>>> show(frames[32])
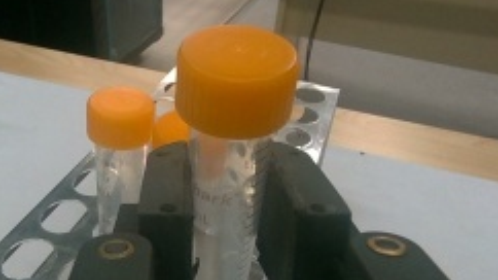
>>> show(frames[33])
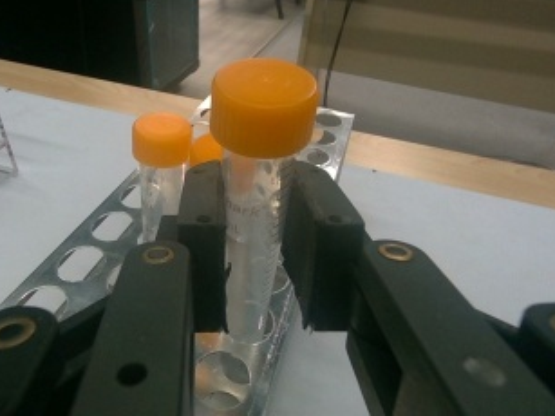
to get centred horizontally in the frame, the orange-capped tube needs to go right.
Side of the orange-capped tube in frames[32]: left.
